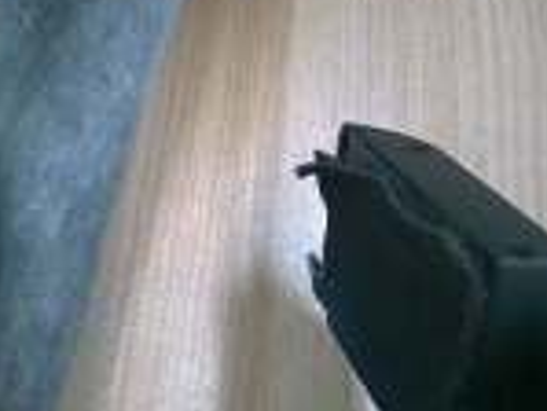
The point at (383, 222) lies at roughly 8.6 centimetres from the camera.
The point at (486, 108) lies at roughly 13.9 centimetres from the camera.
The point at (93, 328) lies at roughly 10.7 centimetres from the camera.
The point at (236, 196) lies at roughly 12.2 centimetres from the camera.
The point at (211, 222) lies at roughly 11.9 centimetres from the camera.
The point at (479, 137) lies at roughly 13.7 centimetres from the camera.
